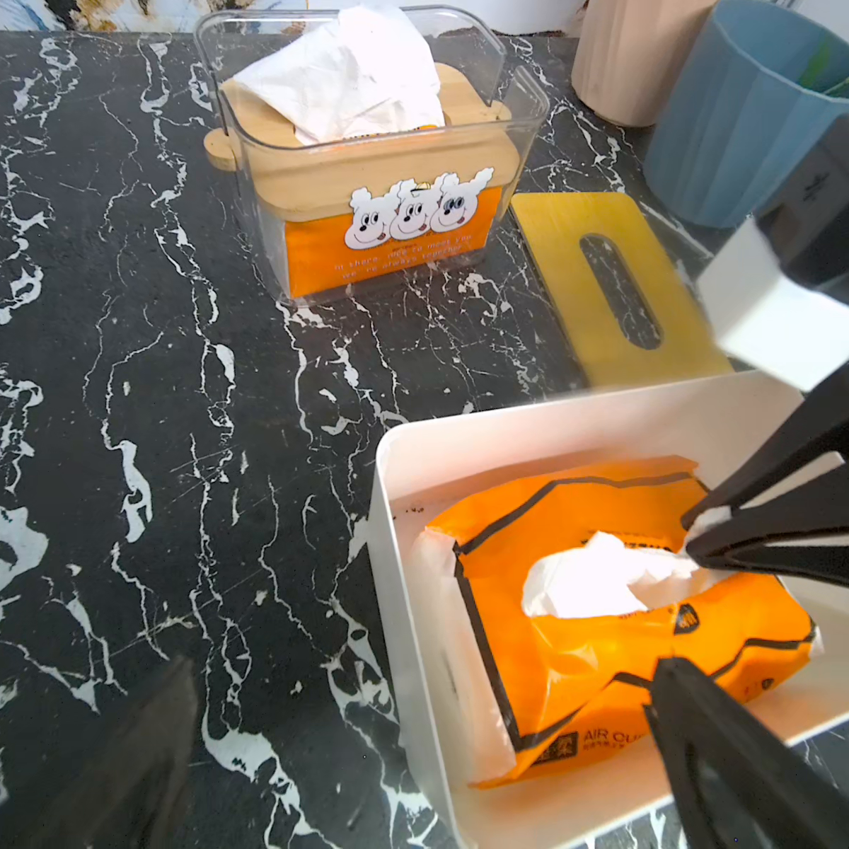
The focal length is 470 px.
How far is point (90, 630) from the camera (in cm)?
20.8
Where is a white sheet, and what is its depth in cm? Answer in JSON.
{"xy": [596, 581], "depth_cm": 16.5}
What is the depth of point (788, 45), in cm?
39.9
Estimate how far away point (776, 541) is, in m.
0.17
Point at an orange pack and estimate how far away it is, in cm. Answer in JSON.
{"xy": [589, 662], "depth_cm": 15.7}
